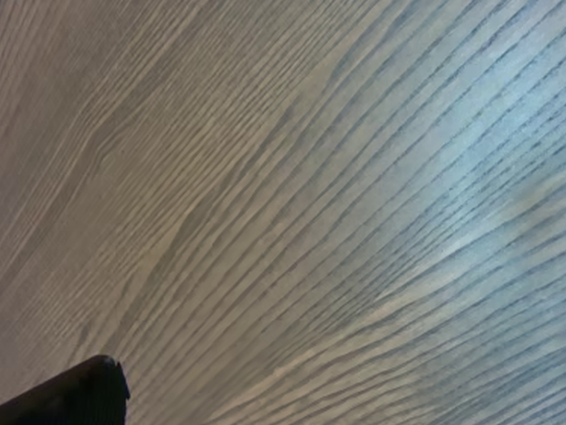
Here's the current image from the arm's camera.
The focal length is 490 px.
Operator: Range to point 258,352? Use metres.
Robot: From the lens, point 258,352 is about 0.334 m away.
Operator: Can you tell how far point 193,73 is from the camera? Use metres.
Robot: From the lens, point 193,73 is about 0.330 m away.
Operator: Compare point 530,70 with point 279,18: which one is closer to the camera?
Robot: Between point 530,70 and point 279,18, the lens is nearest to point 530,70.
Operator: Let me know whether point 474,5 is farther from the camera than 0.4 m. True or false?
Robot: False.
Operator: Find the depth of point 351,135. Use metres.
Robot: Point 351,135 lies at roughly 0.272 m from the camera.
